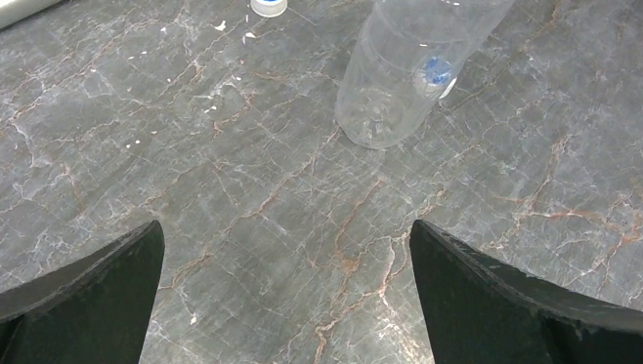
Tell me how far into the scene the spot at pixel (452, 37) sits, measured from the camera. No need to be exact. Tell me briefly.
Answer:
The depth is 201 millimeters.
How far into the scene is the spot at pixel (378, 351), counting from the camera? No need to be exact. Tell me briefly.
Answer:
The camera is 269 millimeters from the spot at pixel (378, 351).
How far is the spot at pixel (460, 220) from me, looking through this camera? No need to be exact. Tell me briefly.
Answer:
Its depth is about 307 millimeters.
